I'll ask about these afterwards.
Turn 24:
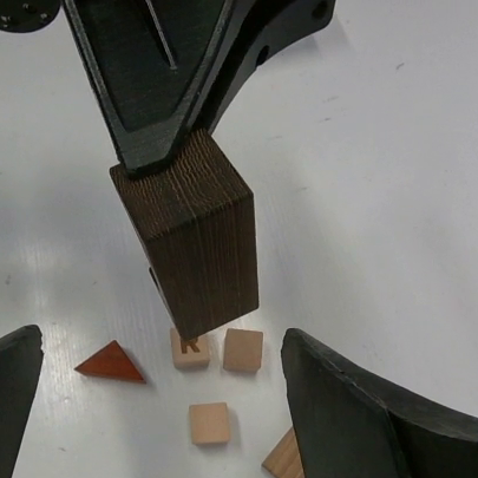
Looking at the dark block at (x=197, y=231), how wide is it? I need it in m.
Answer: 0.029
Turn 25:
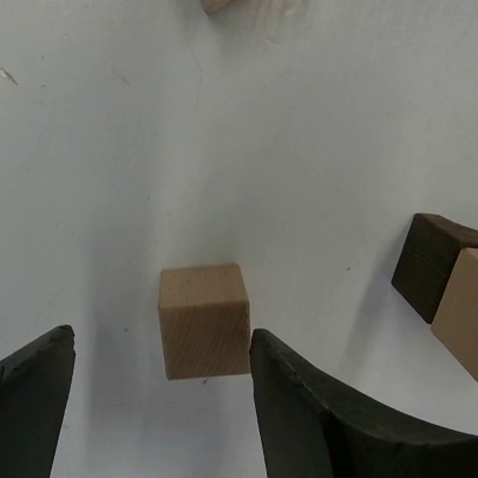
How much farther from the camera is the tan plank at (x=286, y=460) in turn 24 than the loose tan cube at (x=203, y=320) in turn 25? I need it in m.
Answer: 0.215
